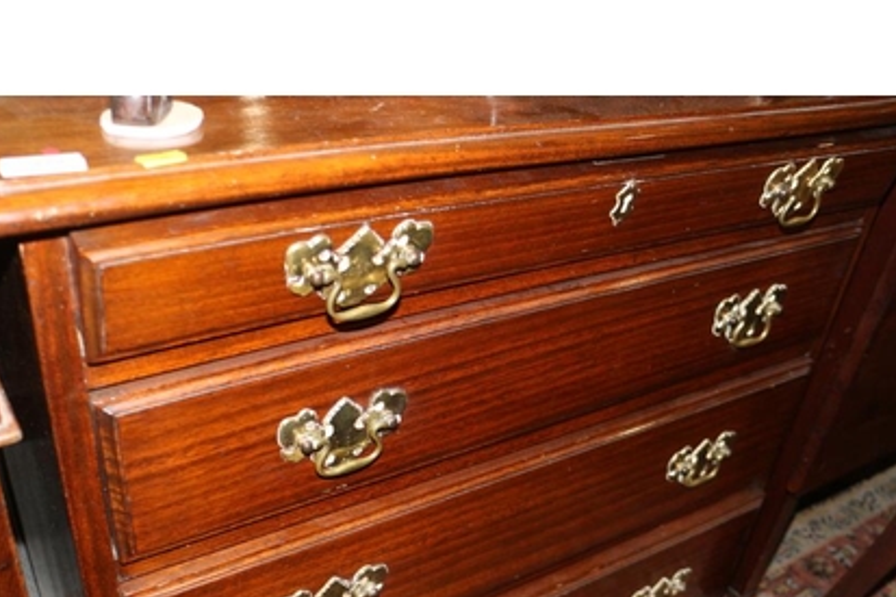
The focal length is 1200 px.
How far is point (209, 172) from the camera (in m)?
0.812
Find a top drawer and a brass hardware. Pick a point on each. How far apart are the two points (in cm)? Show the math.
Top drawer: at (443, 235), depth ~ 92.8 cm
Brass hardware: at (359, 270), depth ~ 89.7 cm
Difference in the image plane ~ 7.2 cm
Depth difference = 92.8 - 89.7 = 3.1 cm
Total distance = sqrt(difference in the image plane**2 + depth difference**2) = sqrt(7.2**2 + 3.1**2) = 7.8 cm
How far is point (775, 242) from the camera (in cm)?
116.1
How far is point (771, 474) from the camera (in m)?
1.428
